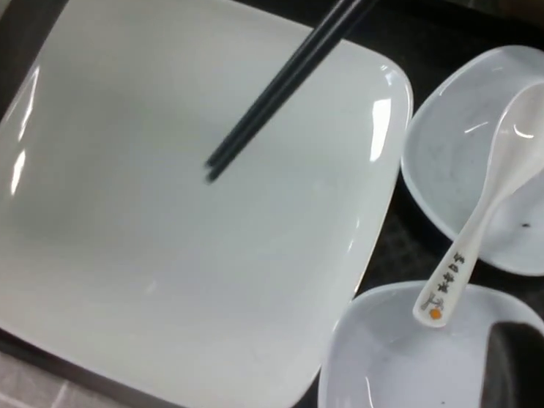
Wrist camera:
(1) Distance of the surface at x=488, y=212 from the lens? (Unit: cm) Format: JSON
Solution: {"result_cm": 37.7}
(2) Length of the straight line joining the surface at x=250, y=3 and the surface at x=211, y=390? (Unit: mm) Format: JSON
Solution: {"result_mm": 251}
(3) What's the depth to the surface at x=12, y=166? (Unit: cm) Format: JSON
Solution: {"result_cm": 42.5}
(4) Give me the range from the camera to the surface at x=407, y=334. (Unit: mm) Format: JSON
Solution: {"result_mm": 378}
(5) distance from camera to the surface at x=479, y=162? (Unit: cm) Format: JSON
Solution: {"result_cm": 40.1}
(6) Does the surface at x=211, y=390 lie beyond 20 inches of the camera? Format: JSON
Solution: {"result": false}
